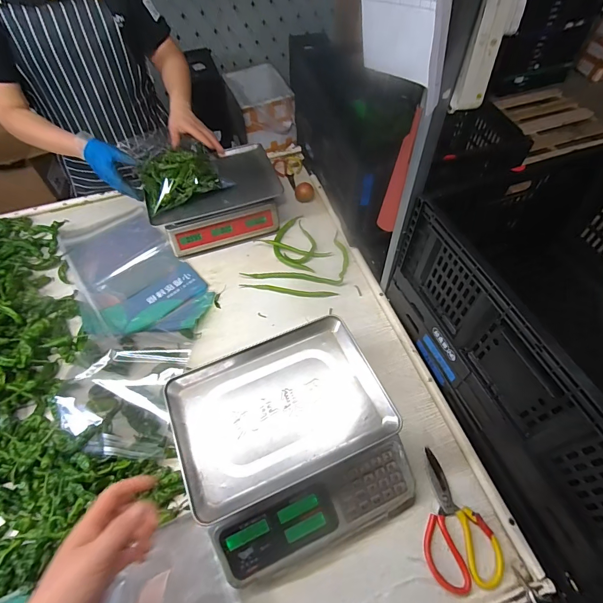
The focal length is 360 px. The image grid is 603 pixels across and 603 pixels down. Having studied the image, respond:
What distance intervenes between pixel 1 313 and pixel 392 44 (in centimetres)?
94.8

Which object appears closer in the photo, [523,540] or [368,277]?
[523,540]

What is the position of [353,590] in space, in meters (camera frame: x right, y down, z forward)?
(0.080, 0.445, 0.552)

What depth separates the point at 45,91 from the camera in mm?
893

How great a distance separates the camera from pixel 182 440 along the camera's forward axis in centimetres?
56.8

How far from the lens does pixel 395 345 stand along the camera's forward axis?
2.594ft

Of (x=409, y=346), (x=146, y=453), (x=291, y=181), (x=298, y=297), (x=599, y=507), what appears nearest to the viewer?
(x=599, y=507)

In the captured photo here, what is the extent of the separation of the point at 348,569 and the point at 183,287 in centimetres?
69.0

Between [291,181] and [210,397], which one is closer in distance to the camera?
[210,397]

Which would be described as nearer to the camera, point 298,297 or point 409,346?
point 409,346

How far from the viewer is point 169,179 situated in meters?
0.857

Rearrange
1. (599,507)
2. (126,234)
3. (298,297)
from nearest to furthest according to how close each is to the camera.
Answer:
(599,507) → (298,297) → (126,234)

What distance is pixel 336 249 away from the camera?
0.955 meters

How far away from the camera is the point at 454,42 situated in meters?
0.450

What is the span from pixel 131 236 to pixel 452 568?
3.419 ft

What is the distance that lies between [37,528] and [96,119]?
3.094 feet

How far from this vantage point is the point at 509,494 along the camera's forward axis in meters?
0.617

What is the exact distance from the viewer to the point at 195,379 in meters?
0.623

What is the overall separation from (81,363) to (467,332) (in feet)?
2.575

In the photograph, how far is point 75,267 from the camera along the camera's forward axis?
3.124 ft

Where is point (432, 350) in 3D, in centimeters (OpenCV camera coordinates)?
(26.1, 9.7, 71.9)

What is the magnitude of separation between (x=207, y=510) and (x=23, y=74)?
1.065m

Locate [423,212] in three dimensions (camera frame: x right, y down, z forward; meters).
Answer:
(0.208, -0.152, 0.621)
